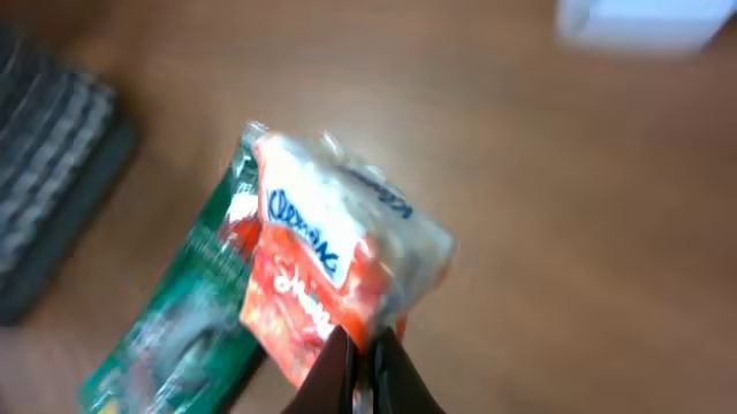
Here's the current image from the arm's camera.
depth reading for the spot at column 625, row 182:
21.2 cm
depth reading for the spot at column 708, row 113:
20.5 cm
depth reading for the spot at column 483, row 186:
24.9 cm
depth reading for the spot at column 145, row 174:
43.5 cm
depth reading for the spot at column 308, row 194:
9.3 cm
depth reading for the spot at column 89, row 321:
39.4 cm
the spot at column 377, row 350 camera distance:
7.8 cm
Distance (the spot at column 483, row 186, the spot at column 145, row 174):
38.4 cm
